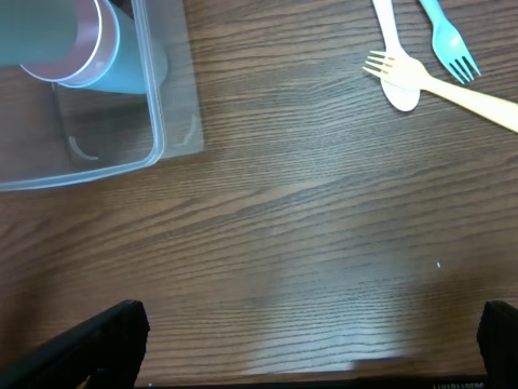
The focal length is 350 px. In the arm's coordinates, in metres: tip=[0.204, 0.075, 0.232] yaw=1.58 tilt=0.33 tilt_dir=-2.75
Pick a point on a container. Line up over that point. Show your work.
Container: pixel (55, 135)
Spot straight below the gripper: (342, 199)
Offset right in the picture ≈ -0.312 m
Offset up in the picture ≈ 0.063 m
Picture right, in the arm's axes = (cos(yaw), sin(yaw)) = (cos(1.58), sin(1.58)) = (-0.009, 1.000)
Picture up, in the arm's axes = (-sin(yaw), cos(yaw)) = (-1.000, -0.009)
Move = offset right × picture right + offset up × picture up = -0.312 × (-0.009, 1.000) + 0.063 × (-1.000, -0.009) = (-0.060, -0.313) m
New position = tip + move = (0.204, 0.075) + (-0.060, -0.313) = (0.144, -0.238) m
Length of the move = √((-0.060)² + (-0.313)²) = 0.319 m
Lined up before moving (within 0.02 m)? 0.319 ≥ 0.02, so no
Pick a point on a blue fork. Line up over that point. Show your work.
Blue fork: pixel (451, 49)
Spot straight below the gripper: (342, 199)
Offset right in the picture ≈ 0.091 m
Offset up in the picture ≈ 0.132 m
Picture right, in the arm's axes = (cos(yaw), sin(yaw)) = (cos(1.58), sin(1.58)) = (-0.009, 1.000)
Picture up, in the arm's axes = (-sin(yaw), cos(yaw)) = (-1.000, -0.009)
Move = offset right × picture right + offset up × picture up = 0.091 × (-0.009, 1.000) + 0.132 × (-1.000, -0.009) = (-0.133, 0.090) m
New position = tip + move = (0.204, 0.075) + (-0.133, 0.090) = (0.071, 0.165) m
Length of the move = √((-0.133)² + 0.090²) = 0.161 m
Lined up before moving (within 0.02 m)? 0.161 ≥ 0.02, so no
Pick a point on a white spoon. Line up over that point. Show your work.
White spoon: pixel (403, 97)
Spot straight below the gripper: (342, 199)
Offset right in the picture ≈ 0.052 m
Offset up in the picture ≈ 0.092 m
Picture right, in the arm's axes = (cos(yaw), sin(yaw)) = (cos(1.58), sin(1.58)) = (-0.009, 1.000)
Picture up, in the arm's axes = (-sin(yaw), cos(yaw)) = (-1.000, -0.009)
Move = offset right × picture right + offset up × picture up = 0.052 × (-0.009, 1.000) + 0.092 × (-1.000, -0.009) = (-0.092, 0.051) m
New position = tip + move = (0.204, 0.075) + (-0.092, 0.051) = (0.112, 0.126) m
Length of the move = √((-0.092)² + 0.051²) = 0.105 m
Lined up before moving (within 0.02 m)? 0.105 ≥ 0.02, so no
